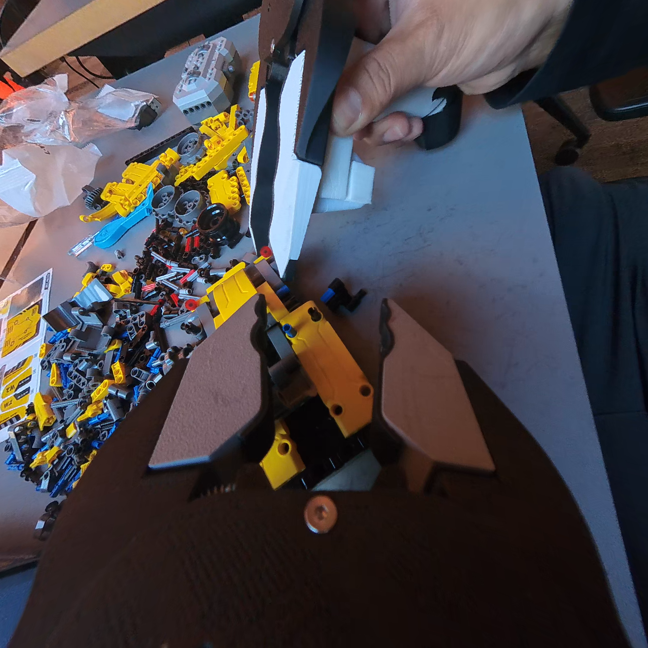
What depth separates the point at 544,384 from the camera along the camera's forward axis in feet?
0.44

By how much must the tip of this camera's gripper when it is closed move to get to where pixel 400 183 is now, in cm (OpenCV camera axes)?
(5.8, -9.0, 5.2)

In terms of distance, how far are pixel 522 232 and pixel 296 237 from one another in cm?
13.4

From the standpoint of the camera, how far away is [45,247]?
1.145 feet

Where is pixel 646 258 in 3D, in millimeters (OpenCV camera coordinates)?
(247, -50, 208)

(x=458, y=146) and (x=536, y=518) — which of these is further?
(x=458, y=146)

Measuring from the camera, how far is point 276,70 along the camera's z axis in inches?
5.80

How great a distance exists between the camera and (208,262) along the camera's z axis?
0.779 feet

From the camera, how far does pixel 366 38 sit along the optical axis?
0.461 feet

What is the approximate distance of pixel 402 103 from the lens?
0.16 metres

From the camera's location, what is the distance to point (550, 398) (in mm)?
130

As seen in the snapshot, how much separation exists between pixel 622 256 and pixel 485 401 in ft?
0.82

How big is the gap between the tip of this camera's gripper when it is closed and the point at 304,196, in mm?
52

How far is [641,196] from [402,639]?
34.7 cm

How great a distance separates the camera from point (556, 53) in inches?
5.40

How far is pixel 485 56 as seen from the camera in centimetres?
12.9

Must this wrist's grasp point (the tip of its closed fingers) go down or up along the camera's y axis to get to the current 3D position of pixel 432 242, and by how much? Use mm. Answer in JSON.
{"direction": "up", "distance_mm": 39}

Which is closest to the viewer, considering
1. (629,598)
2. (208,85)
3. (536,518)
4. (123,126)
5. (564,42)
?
(536,518)

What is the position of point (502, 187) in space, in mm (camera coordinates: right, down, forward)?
(116, -89, 176)

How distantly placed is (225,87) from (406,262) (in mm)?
300

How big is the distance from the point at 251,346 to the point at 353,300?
0.306 ft

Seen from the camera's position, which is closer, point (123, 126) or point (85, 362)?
point (85, 362)

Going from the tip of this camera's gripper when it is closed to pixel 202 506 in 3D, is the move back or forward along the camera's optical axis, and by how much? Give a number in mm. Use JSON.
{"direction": "back", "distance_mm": 102}

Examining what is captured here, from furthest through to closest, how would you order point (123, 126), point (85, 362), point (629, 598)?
1. point (123, 126)
2. point (85, 362)
3. point (629, 598)

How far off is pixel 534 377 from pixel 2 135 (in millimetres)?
651

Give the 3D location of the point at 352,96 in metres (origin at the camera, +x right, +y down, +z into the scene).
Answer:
(0.013, -0.102, 0.121)

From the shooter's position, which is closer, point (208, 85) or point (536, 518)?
point (536, 518)
